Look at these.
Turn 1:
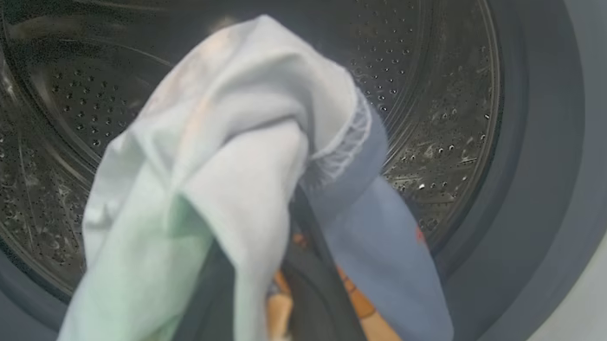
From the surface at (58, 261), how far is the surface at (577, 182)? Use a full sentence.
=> The segment joining the surface at (58, 261) and the surface at (577, 182) has a length of 29.1 centimetres.
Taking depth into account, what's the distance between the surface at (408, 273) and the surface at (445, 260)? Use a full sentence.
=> The surface at (408, 273) and the surface at (445, 260) sit about 16.6 centimetres from each other.
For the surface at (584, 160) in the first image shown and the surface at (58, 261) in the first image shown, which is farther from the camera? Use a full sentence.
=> Seen from the camera, of the surface at (584, 160) in the first image shown and the surface at (58, 261) in the first image shown the further one is the surface at (58, 261) in the first image shown.
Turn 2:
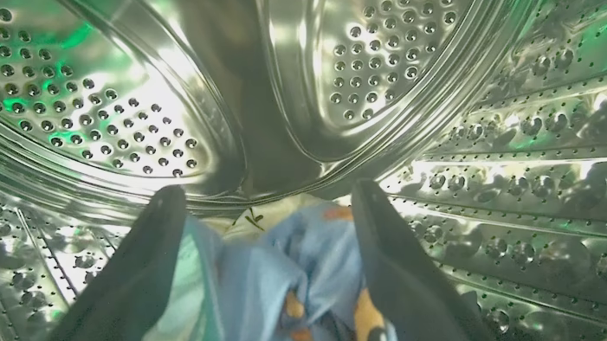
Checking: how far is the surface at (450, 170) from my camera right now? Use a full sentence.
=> The surface at (450, 170) appears at a camera distance of 34.6 centimetres.
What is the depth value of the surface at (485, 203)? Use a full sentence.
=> The range from the camera to the surface at (485, 203) is 31.0 centimetres.
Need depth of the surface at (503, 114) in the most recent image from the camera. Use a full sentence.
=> The surface at (503, 114) in the most recent image has a depth from the camera of 31.8 centimetres.
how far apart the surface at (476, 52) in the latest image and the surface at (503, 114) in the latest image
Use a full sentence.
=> In the real scene, the surface at (476, 52) in the latest image and the surface at (503, 114) in the latest image are separated by 5.4 centimetres, point to point.
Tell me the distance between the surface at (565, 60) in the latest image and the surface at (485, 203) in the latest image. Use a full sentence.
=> From the surface at (565, 60) in the latest image to the surface at (485, 203) in the latest image it is 10.9 centimetres.
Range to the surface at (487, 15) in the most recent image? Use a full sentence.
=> The surface at (487, 15) in the most recent image appears at a camera distance of 32.0 centimetres.
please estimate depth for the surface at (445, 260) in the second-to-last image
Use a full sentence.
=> The range from the camera to the surface at (445, 260) in the second-to-last image is 27.9 centimetres.
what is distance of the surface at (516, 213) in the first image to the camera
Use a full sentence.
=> Relative to the camera, the surface at (516, 213) in the first image sits at a depth of 22.4 centimetres.
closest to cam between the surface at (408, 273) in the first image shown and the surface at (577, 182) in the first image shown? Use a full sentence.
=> Between the surface at (577, 182) in the first image shown and the surface at (408, 273) in the first image shown, the nearer to the camera turns out to be the surface at (408, 273) in the first image shown.
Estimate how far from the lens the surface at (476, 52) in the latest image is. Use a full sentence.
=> Seen from the camera, the surface at (476, 52) in the latest image lies at a depth of 33.2 centimetres.
